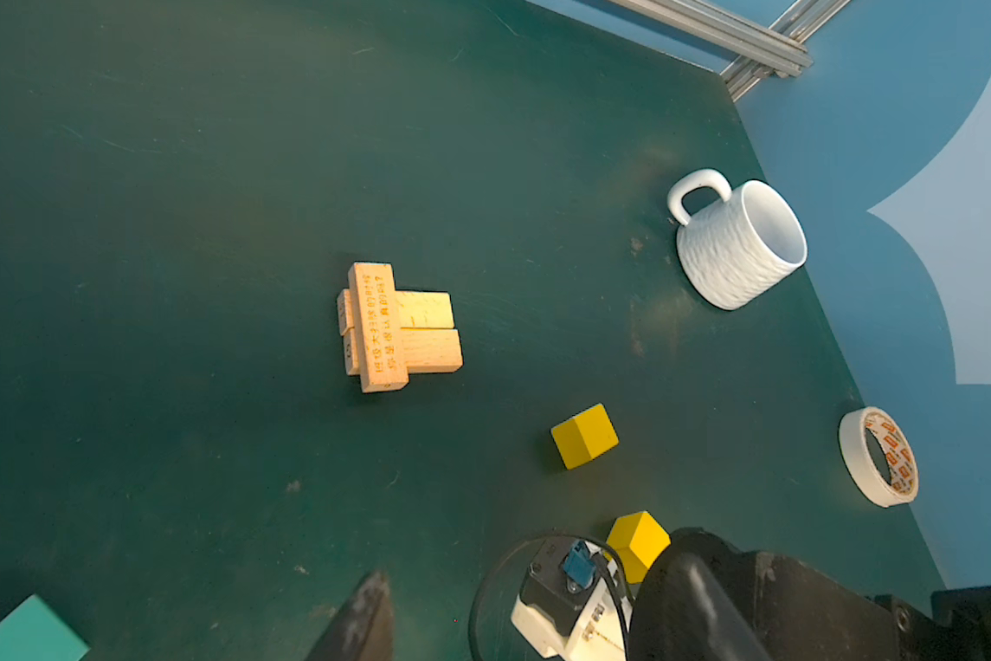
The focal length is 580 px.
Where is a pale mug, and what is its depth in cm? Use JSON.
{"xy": [740, 238], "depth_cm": 54.2}
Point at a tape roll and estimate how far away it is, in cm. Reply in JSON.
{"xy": [890, 491], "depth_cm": 58.9}
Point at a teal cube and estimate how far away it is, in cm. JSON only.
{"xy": [30, 650], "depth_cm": 21.9}
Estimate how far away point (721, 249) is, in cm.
55.4
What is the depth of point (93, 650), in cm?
24.7
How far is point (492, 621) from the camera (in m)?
0.34
